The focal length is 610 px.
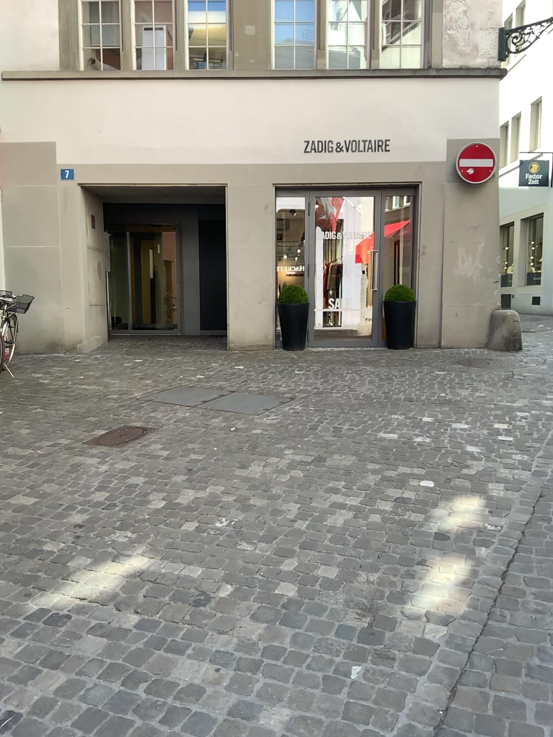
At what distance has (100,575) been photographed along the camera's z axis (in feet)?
8.87

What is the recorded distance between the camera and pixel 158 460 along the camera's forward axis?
4.18 metres

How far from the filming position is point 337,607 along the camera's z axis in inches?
95.5

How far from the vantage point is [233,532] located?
3.09 m

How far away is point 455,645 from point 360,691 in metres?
0.43

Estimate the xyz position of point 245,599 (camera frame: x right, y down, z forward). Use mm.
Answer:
(-134, 949, 2498)

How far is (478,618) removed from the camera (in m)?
2.33

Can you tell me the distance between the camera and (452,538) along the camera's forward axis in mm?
2998

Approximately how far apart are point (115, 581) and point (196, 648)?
0.62 meters

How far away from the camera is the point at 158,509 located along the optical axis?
11.1 feet

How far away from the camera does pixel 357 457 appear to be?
4.18m

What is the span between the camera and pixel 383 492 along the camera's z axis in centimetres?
357

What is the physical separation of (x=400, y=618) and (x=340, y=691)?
1.53 feet

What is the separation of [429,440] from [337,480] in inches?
42.2

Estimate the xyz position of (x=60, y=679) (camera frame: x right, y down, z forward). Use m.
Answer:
(-0.73, 1.05, 2.06)

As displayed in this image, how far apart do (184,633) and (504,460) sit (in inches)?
102

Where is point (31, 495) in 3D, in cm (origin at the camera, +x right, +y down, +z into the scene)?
(-146, 76, 363)
